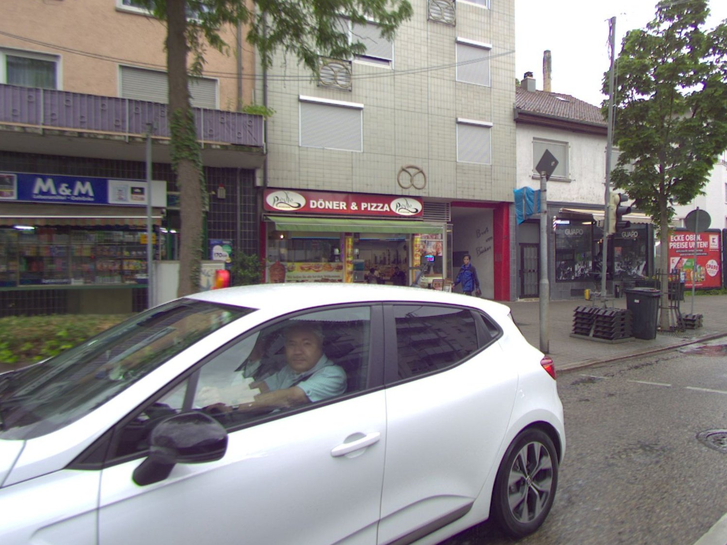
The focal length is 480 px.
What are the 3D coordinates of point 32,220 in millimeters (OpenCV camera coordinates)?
(-7420, -1134, 11442)

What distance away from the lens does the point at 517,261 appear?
706 inches

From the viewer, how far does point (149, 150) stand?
8521mm

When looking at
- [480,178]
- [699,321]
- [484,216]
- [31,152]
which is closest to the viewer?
[699,321]

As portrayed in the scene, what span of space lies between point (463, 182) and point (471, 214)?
11.9ft

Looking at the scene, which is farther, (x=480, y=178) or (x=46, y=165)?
(x=480, y=178)

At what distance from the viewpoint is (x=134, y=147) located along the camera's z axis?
40.8 ft

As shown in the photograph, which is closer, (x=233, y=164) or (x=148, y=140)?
(x=148, y=140)

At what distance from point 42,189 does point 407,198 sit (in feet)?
33.1

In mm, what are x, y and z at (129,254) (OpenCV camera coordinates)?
(-6275, -475, 13537)

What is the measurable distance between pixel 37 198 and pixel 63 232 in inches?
38.4

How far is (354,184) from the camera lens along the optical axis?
1540 cm

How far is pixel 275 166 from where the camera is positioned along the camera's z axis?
14.6 metres

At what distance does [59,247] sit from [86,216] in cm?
185

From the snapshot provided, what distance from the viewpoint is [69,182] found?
1281 cm

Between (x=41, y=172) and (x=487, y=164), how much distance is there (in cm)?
1335

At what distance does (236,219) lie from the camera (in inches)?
566

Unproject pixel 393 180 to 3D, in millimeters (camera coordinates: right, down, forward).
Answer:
(1023, -2923, 15857)

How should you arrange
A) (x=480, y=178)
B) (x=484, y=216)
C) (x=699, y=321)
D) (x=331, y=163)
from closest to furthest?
(x=699, y=321) < (x=331, y=163) < (x=480, y=178) < (x=484, y=216)

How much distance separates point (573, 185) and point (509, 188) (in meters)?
3.35

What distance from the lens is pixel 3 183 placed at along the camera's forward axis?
12.3 meters

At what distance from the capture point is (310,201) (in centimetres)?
1505
